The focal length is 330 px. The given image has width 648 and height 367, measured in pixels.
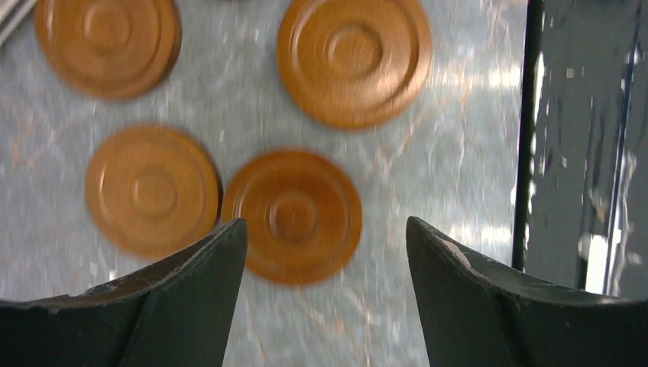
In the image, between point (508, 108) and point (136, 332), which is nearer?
point (136, 332)

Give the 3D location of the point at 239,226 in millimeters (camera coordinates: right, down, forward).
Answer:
(-37, 17, 135)

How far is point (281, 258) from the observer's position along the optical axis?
10.19 inches

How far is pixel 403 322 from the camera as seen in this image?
0.877 ft

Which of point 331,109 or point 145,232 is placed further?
point 145,232

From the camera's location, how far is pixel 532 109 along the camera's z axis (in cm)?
23.7

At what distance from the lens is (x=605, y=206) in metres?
0.240

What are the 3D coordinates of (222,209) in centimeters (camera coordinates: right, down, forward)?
(-8.2, 1.9, 25.4)

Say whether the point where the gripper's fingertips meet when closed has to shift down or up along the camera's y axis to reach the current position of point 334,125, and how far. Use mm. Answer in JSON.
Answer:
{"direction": "up", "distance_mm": 61}

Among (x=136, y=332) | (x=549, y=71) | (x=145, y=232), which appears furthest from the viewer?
(x=145, y=232)

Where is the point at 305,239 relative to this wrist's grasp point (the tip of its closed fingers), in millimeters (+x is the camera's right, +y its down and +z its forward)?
(-17, 24, 108)

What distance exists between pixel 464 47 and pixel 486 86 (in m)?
0.031

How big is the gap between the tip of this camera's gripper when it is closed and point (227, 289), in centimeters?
5.0

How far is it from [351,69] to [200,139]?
0.129m

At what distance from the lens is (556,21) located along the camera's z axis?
227 millimetres

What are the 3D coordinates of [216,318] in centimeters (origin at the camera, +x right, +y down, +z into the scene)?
(-3.7, 4.4, 10.8)

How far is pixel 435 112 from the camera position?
0.796ft

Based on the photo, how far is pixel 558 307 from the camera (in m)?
0.051

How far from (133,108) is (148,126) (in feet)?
0.082

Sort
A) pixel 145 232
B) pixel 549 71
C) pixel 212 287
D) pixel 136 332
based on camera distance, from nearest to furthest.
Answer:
1. pixel 136 332
2. pixel 212 287
3. pixel 549 71
4. pixel 145 232

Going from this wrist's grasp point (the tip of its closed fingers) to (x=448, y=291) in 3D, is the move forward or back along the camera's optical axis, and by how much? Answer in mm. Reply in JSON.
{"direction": "back", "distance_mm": 53}

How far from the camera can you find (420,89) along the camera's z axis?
0.241m

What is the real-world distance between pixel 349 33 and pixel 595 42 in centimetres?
17.0

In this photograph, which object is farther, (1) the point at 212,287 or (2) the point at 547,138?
(2) the point at 547,138

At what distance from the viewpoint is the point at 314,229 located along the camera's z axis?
0.838 ft

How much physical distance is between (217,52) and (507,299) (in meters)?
0.251

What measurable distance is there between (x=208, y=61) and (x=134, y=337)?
23.1cm
